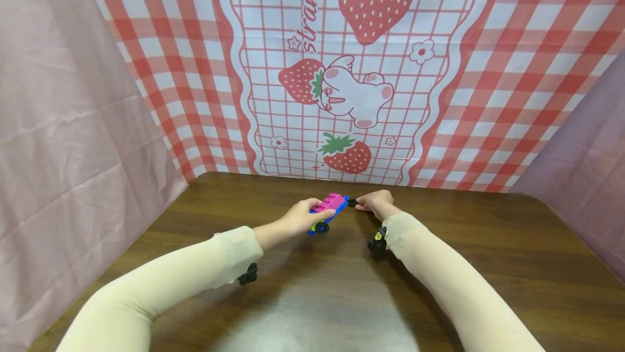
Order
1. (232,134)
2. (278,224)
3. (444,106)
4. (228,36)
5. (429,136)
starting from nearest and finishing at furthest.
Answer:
(278,224)
(228,36)
(444,106)
(429,136)
(232,134)

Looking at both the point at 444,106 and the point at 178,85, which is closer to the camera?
the point at 444,106

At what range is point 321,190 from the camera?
0.73 m

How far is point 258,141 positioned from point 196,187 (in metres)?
0.26

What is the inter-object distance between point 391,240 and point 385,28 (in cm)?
42.9

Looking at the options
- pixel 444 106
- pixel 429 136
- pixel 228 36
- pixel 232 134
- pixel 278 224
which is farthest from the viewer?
pixel 232 134

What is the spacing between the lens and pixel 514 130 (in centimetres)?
55.1

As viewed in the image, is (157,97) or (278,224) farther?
(157,97)

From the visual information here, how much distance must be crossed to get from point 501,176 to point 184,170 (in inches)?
35.31

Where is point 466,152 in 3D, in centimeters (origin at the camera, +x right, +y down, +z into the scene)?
(40.5, -6.4, 60.0)

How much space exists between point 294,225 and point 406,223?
208mm

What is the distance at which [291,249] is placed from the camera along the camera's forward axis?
1.742 feet

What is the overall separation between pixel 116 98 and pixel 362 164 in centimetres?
59.0

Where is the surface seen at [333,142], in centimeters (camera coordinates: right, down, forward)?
(6.8, -9.5, 62.1)

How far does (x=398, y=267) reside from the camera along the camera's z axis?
483mm

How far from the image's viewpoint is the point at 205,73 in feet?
1.80

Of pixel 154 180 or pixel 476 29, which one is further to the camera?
pixel 154 180

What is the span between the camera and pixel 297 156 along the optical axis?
26.88 inches

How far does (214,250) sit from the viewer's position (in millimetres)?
338

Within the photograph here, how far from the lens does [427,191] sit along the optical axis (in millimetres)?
696

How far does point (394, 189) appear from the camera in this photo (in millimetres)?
718

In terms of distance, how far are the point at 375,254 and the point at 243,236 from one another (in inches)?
11.19

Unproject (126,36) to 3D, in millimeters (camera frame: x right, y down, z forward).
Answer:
(-358, -304, 469)
